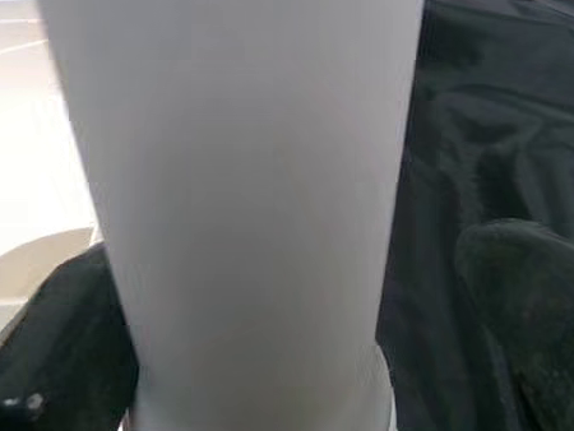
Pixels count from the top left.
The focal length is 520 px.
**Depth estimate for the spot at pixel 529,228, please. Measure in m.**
0.087 meters from the camera.

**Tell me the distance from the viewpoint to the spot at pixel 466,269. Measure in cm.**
Its depth is about 9.7 centimeters.

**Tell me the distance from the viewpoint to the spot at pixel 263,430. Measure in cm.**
Roughly 6.7 centimeters.

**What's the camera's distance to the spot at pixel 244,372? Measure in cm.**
The depth is 6.2 centimeters.

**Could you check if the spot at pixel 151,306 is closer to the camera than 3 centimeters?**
no

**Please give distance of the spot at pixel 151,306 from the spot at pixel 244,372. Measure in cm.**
Roughly 1.4 centimeters.

